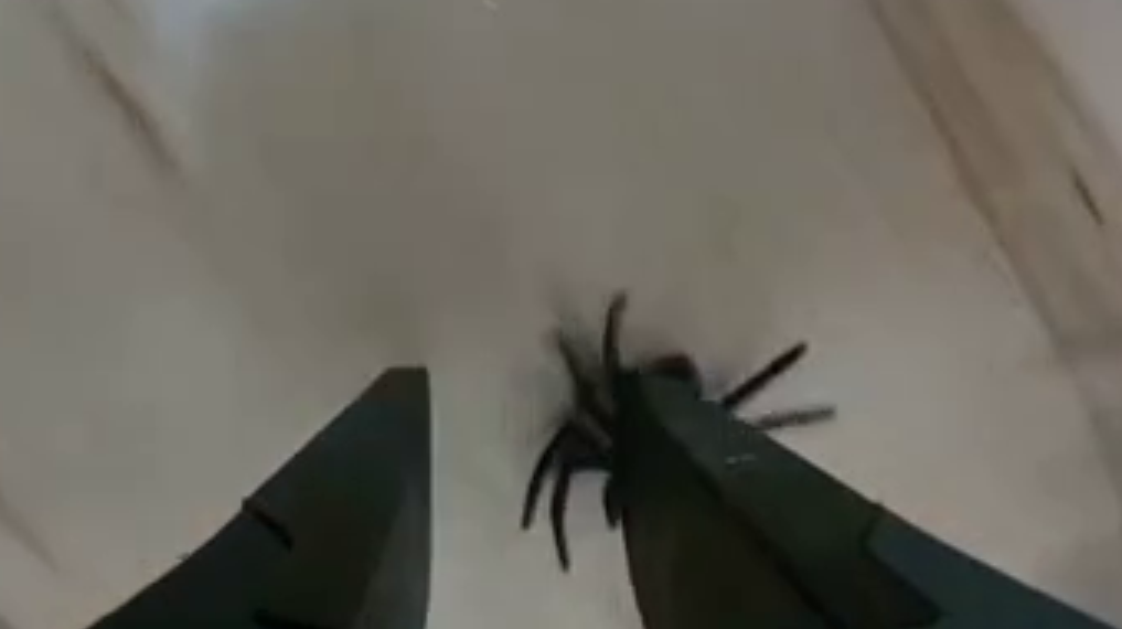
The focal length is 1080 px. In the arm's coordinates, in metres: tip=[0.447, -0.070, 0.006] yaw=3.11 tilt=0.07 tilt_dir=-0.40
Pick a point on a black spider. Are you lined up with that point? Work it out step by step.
Black spider: pixel (594, 418)
Going straight down, the gripper lands at: (549, 399)
Offset right in the image ~ 0.005 m
Offset up in the image ~ -0.003 m
Image right, in the arm's axes = (cos(yaw), sin(yaw)) = (cos(3.11), sin(3.11)) = (-1.000, 0.032)
Image up, in the arm's axes = (-sin(yaw), cos(yaw)) = (-0.032, -1.000)
Move = offset right * image right + offset up * image up = 0.005 * (-1.000, 0.032) + (-0.003) * (-0.032, -1.000) = (-0.005, 0.003) m
New position = tip + move = (0.447, -0.070) + (-0.005, 0.003) = (0.442, -0.067) m
Distance to move = sqrt((-0.005)**2 + 0.003**2) = 0.006 m
Lined up (within 0.02 m)? 0.006 < 0.02, so yes
